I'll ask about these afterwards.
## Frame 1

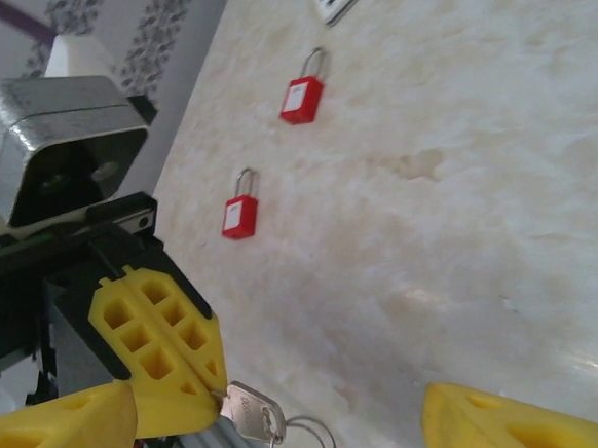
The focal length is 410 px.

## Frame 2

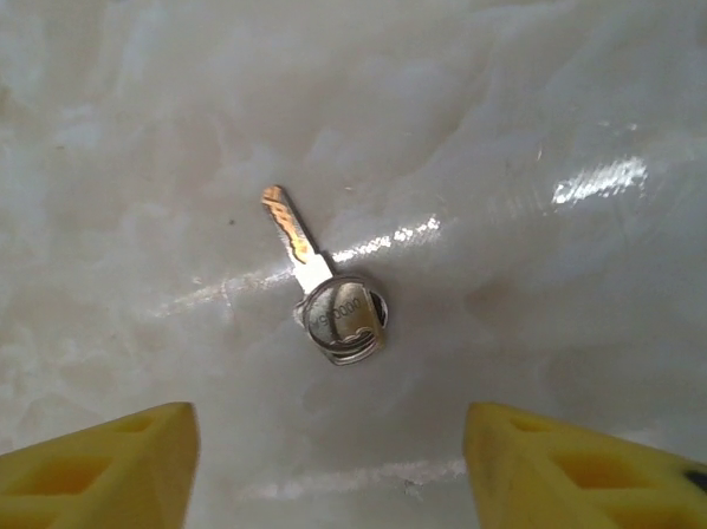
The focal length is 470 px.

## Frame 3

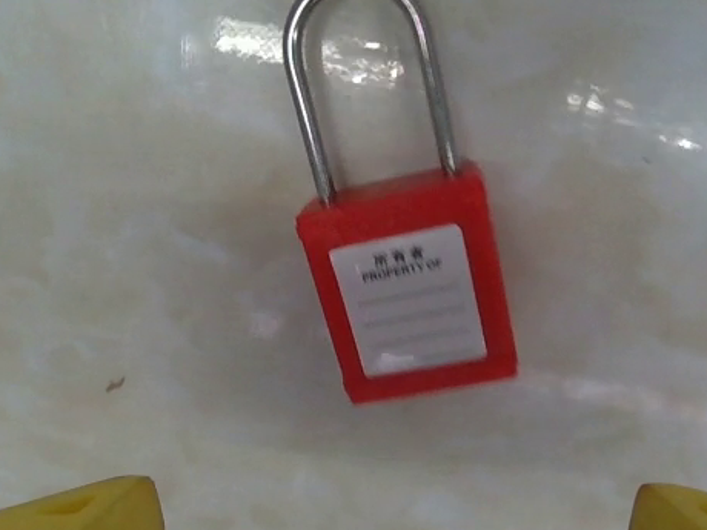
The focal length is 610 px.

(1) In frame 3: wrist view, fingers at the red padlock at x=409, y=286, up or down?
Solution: Up, toward the red padlock at x=409, y=286.
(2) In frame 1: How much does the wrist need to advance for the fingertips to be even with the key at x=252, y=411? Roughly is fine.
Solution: Looks like 33 mm.
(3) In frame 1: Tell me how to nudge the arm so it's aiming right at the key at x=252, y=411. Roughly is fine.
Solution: Slide 9 mm left and 39 mm down.
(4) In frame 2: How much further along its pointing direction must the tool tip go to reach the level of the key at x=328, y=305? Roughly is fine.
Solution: 39 mm along the approach axis.
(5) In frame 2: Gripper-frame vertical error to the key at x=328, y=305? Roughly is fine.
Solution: Target offset 4 mm up.
